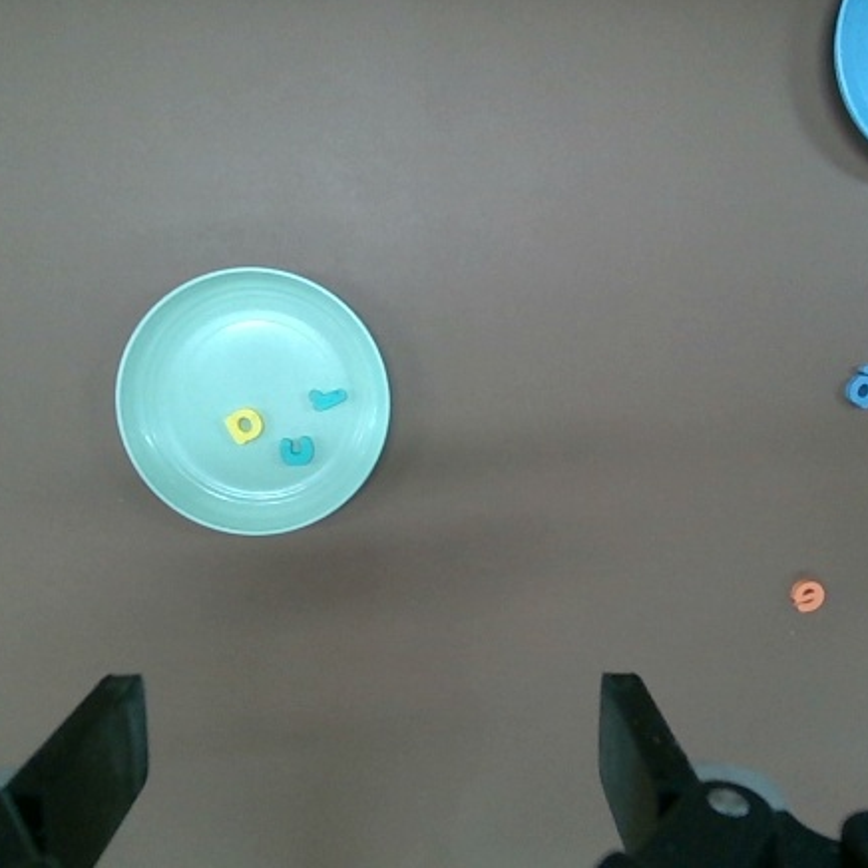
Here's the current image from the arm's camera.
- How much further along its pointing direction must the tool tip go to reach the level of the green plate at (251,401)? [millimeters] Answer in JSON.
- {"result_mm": 423}
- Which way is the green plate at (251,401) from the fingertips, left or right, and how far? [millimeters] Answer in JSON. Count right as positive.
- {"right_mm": -121}
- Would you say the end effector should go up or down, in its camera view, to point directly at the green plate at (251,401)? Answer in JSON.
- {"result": "up"}
